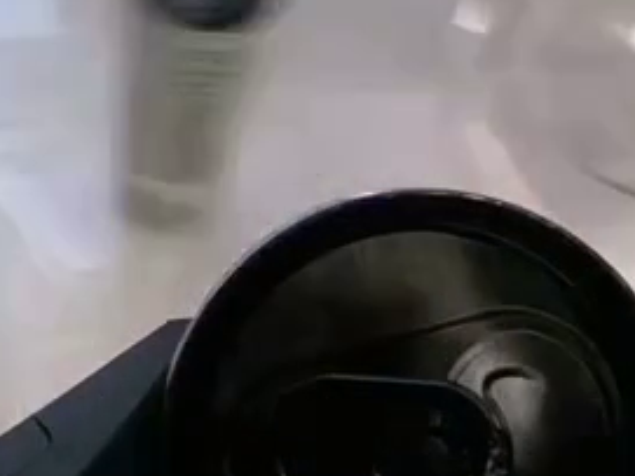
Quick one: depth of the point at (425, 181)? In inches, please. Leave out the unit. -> 18.0
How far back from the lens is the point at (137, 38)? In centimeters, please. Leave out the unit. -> 29.1
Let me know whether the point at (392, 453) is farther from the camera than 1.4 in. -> yes
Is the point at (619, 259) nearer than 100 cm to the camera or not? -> yes
